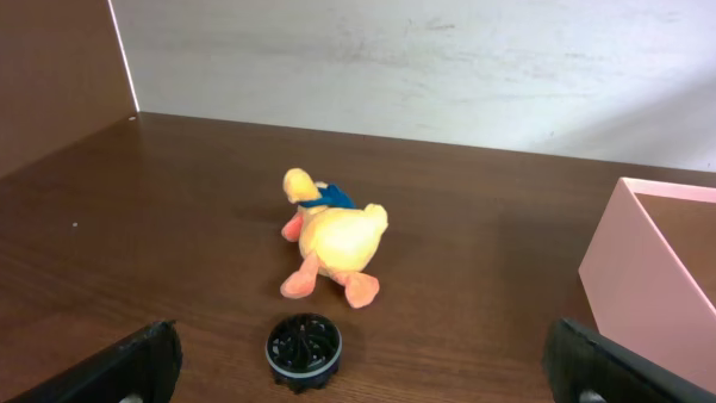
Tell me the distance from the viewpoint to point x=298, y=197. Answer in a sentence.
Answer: I'd say 0.340 m.
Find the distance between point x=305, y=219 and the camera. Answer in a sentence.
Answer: The depth is 0.346 m.
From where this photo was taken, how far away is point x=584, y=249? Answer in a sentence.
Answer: I'd say 0.391 m.
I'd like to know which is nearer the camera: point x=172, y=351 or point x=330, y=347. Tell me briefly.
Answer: Going with point x=172, y=351.
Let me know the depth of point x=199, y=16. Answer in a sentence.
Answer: That's 0.590 m.
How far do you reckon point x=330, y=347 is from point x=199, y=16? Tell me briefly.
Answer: Straight line: 0.549 m.
